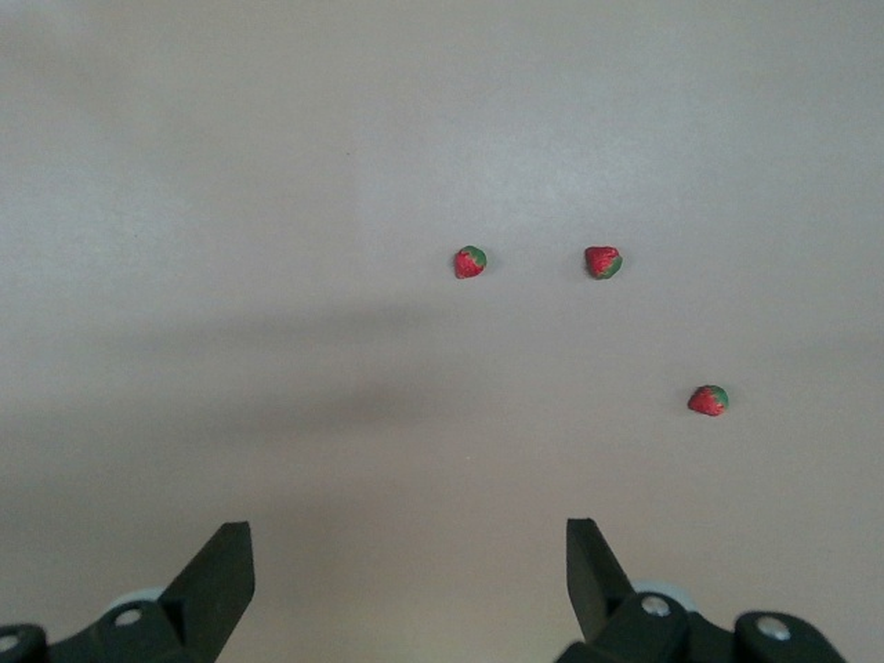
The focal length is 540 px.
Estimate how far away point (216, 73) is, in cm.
54.0
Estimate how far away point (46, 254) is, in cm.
57.8
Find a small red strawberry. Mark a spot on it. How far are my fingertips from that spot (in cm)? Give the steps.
Where the fingertips would meet: at (410, 528), depth ≈ 16.4 cm
Small red strawberry: at (602, 258), depth ≈ 54.7 cm
Ahead = object depth − fingertip depth = 54.7 − 16.4 = 38.3 cm
Right of the fingertips ≈ 17.2 cm
Down from the fingertips ≈ -13.6 cm
Total distance = √(ahead² + right² + down²) = √(38.3² + 17.2² + (-13.6)²) = 44.1 cm
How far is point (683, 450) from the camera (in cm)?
60.4
